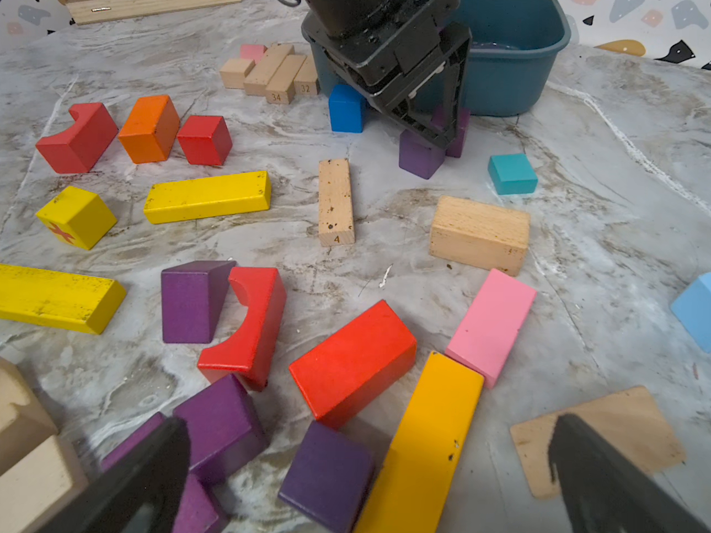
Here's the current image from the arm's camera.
[request] Compare the depth of the purple cube located at (x=326, y=480) and the teal cube located at (x=510, y=169). Which is farther?
1) the teal cube
2) the purple cube
[reply] 1
[request] open gripper how much for the purple cube located at (x=326, y=480)?
1) 7cm
2) 3cm
[reply] 2
[request] How far off is the purple cube located at (x=326, y=480) from the teal cube located at (x=510, y=169)?
1) 12cm
2) 23cm
3) 44cm
[reply] 2
